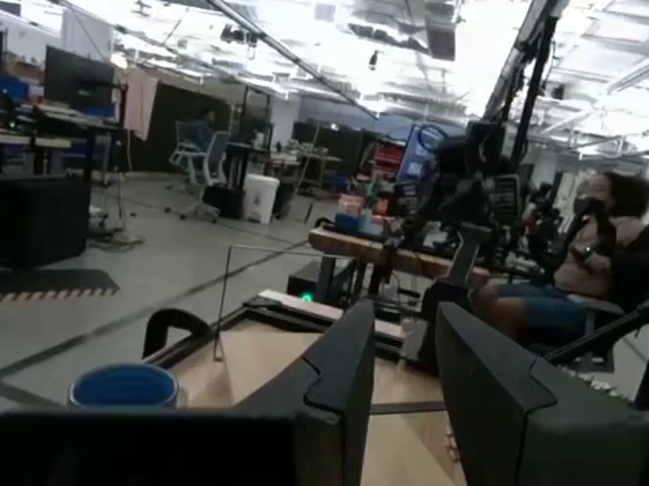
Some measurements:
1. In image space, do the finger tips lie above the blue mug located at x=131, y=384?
yes
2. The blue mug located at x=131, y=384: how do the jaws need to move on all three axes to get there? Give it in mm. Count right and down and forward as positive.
-240, 210, 248
